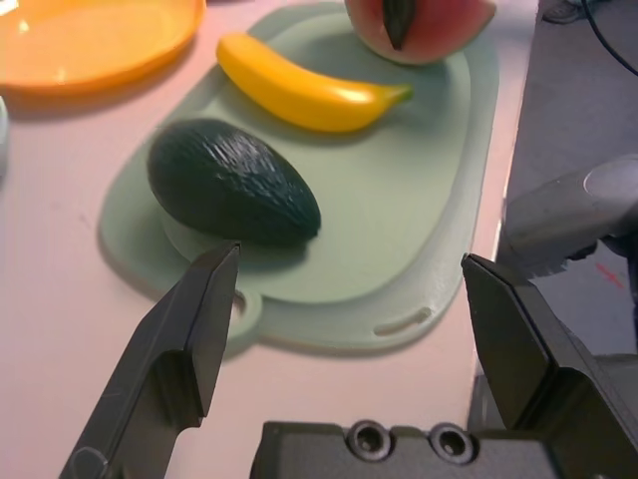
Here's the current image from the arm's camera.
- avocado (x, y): column 235, row 184
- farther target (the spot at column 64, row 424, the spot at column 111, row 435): the spot at column 64, row 424
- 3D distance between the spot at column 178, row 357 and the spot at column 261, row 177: 11.5 centimeters
